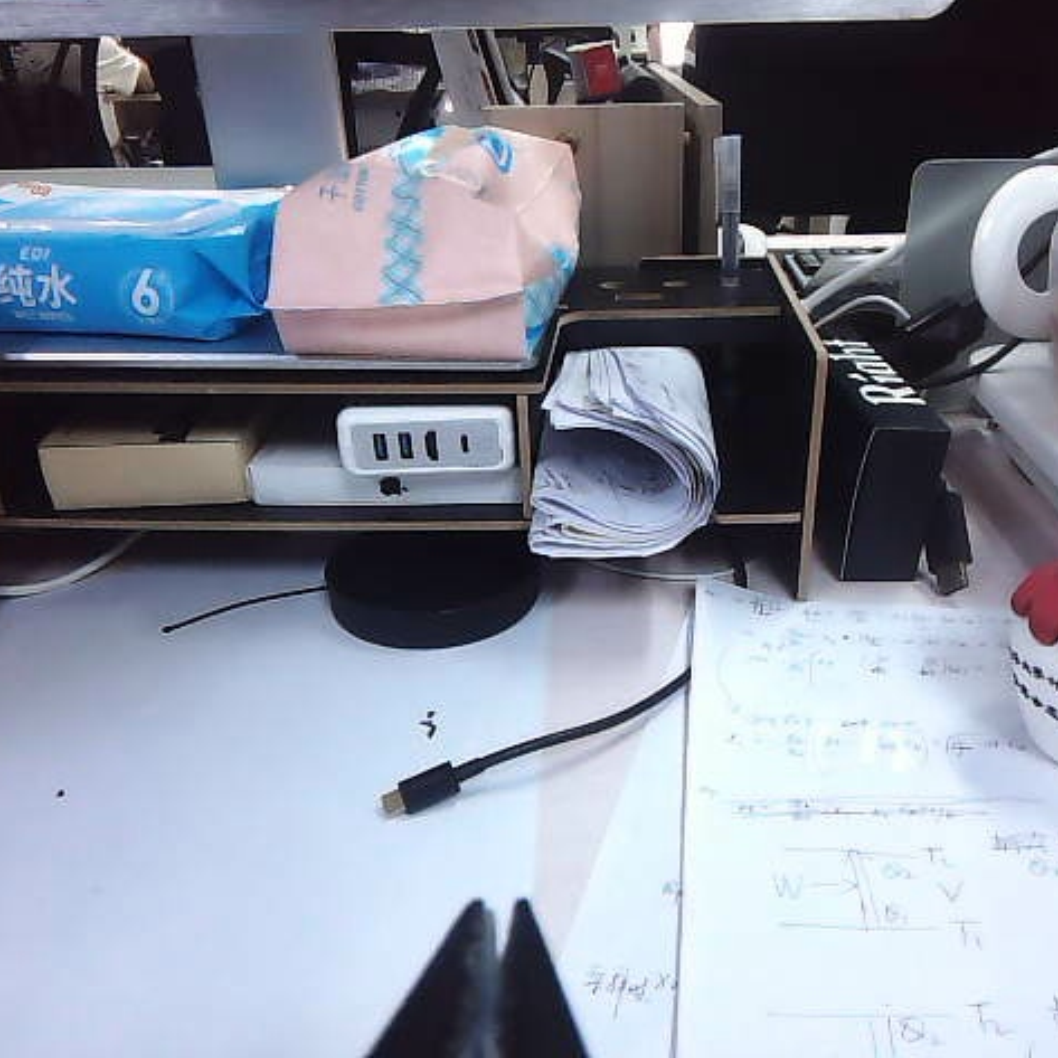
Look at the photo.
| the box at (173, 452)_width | 5 centimetres. |
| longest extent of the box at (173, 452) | 9 centimetres. |
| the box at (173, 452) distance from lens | 47 centimetres. |
